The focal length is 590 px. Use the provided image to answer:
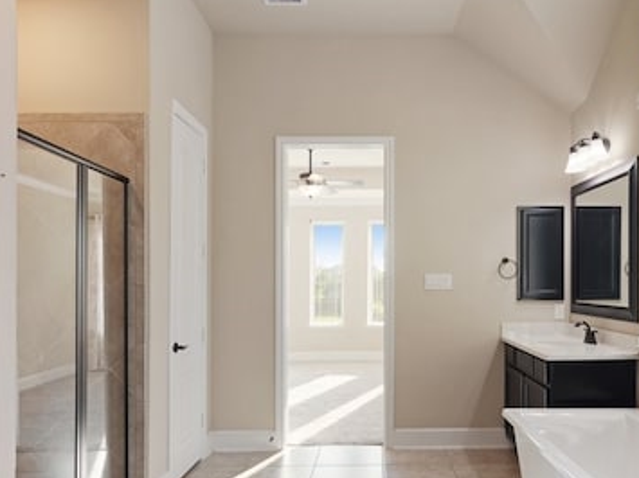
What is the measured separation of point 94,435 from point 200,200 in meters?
1.84

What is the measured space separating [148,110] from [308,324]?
21.8 feet

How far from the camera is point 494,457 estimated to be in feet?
13.1

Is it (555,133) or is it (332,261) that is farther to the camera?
(332,261)

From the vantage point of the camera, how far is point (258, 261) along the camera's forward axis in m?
4.47

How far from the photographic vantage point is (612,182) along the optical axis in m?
3.53

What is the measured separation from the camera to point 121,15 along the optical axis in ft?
10.8

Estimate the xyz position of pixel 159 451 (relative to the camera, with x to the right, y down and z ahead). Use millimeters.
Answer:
(-900, 1213, 3326)

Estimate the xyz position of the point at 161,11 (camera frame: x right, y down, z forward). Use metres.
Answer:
(-0.88, -1.27, 3.49)

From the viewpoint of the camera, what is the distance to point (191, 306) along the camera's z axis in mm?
3968

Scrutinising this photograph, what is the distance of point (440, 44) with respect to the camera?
4.48 meters

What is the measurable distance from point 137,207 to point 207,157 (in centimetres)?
123

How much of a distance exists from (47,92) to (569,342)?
343 centimetres

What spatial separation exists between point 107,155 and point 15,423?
1607 millimetres

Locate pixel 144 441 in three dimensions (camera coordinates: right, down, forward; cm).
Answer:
(-93, 109, 316)

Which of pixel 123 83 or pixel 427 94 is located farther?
pixel 427 94

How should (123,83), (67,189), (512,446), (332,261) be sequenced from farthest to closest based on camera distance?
(332,261) > (512,446) > (123,83) > (67,189)

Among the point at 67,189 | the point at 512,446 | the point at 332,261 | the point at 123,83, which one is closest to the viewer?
the point at 67,189

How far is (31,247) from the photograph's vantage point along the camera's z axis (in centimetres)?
243

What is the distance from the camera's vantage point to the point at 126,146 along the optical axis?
326 cm

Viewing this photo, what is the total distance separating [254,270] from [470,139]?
1906mm

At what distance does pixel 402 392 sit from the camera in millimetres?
4305

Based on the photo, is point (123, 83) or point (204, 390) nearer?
point (123, 83)
